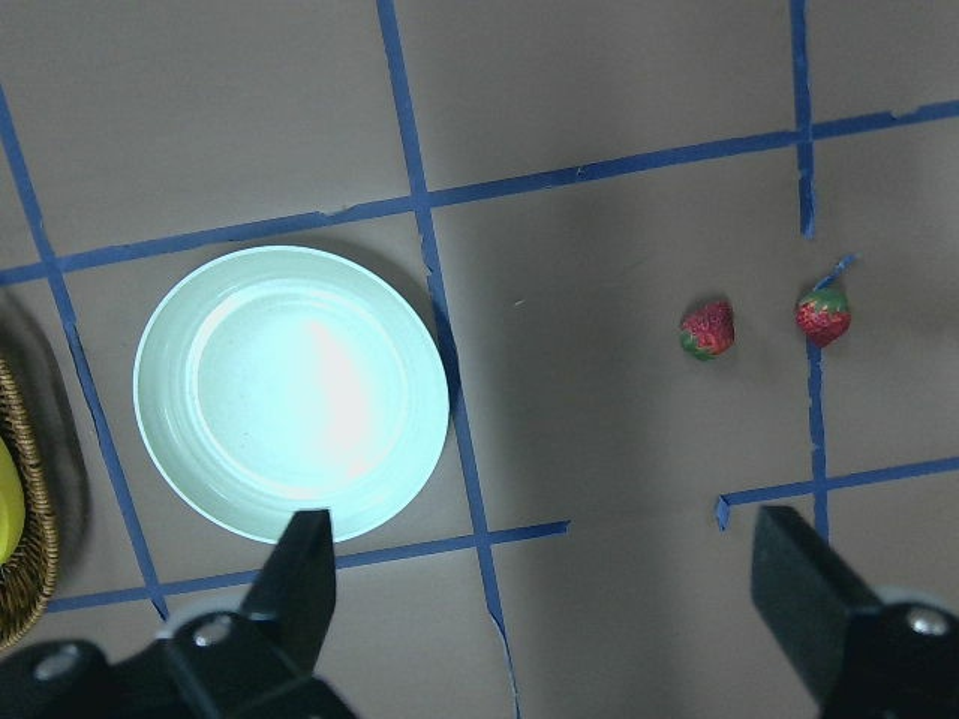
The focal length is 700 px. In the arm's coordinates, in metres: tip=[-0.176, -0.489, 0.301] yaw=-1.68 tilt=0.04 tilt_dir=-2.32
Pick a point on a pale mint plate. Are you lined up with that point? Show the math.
Pale mint plate: at (291, 381)
Spot straight below the gripper: (505, 310)
Offset right in the picture ≈ -0.140 m
Offset up in the picture ≈ -0.044 m
Picture right, in the arm's axes = (cos(yaw), sin(yaw)) = (cos(-1.68), sin(-1.68)) = (-0.109, -0.994)
Picture up, in the arm's axes = (-sin(yaw), cos(yaw)) = (0.994, -0.109)
Move = offset right * picture right + offset up * picture up = -0.140 * (-0.109, -0.994) + (-0.044) * (0.994, -0.109) = (-0.028, 0.144) m
New position = tip + move = (-0.176, -0.489) + (-0.028, 0.144) = (-0.204, -0.345) m
Distance to move = sqrt((-0.028)^2 + 0.144^2) = 0.147 m
Lined up (within 0.02 m)? 0.147 >= 0.02, so no
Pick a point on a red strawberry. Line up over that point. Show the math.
Red strawberry: at (708, 333)
Spot straight below the gripper: (505, 310)
Offset right in the picture ≈ 0.123 m
Offset up in the picture ≈ -0.012 m
Picture right, in the arm's axes = (cos(yaw), sin(yaw)) = (cos(-1.68), sin(-1.68)) = (-0.109, -0.994)
Picture up, in the arm's axes = (-sin(yaw), cos(yaw)) = (0.994, -0.109)
Move = offset right * picture right + offset up * picture up = 0.123 * (-0.109, -0.994) + (-0.012) * (0.994, -0.109) = (-0.025, -0.121) m
New position = tip + move = (-0.176, -0.489) + (-0.025, -0.121) = (-0.201, -0.610) m
Distance to move = sqrt((-0.025)^2 + (-0.121)^2) = 0.124 m
Lined up already (within 0.02 m)? 0.124 >= 0.02, so no
